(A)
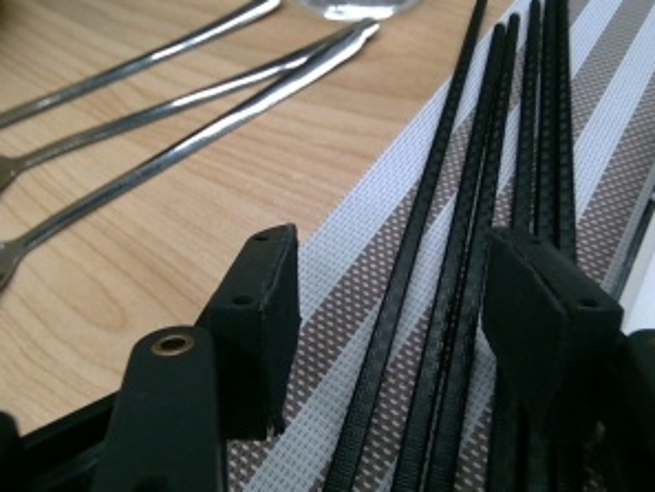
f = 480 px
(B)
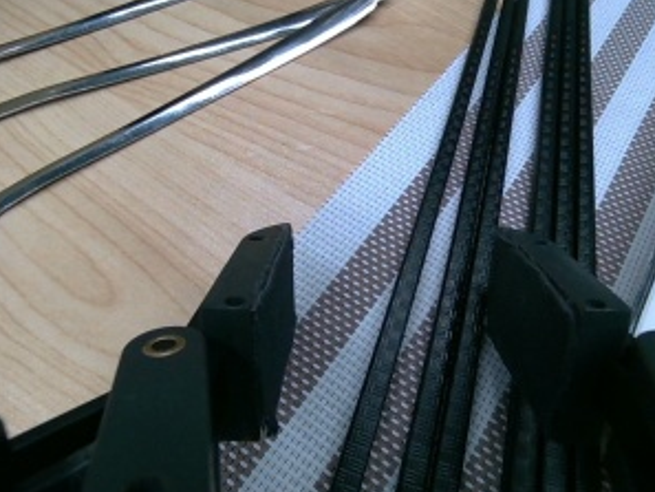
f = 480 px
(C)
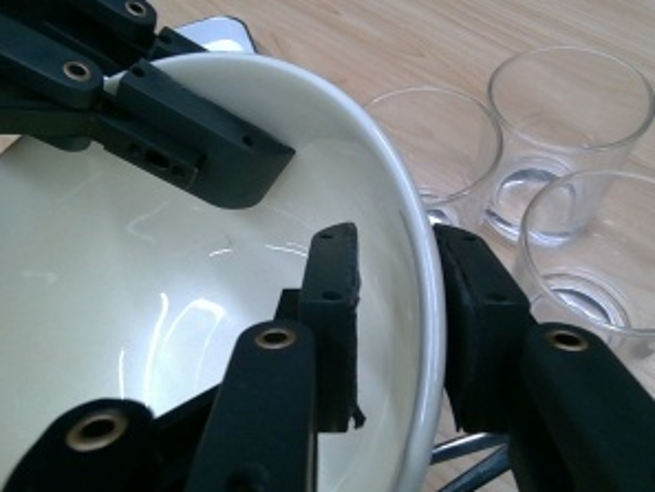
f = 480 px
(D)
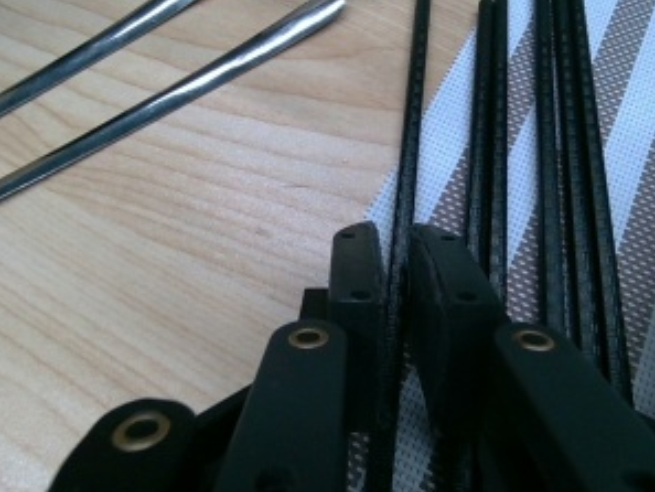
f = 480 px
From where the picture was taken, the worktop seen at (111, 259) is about 12 cm away.
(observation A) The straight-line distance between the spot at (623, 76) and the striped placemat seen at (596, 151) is 4 cm.
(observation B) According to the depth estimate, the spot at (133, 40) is 16 cm from the camera.
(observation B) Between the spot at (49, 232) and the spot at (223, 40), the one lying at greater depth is the spot at (223, 40).
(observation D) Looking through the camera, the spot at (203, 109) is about 14 cm away.
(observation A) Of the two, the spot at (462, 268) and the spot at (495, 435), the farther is the spot at (462, 268).
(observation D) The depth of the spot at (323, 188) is 13 cm.
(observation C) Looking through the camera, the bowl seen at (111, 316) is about 18 cm away.
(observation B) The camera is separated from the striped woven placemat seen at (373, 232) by 12 cm.
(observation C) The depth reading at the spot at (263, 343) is 7 cm.
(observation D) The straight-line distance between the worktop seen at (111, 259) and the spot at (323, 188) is 5 cm.
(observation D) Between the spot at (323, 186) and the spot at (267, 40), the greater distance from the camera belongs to the spot at (267, 40).
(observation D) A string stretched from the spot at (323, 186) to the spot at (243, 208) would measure 2 cm.
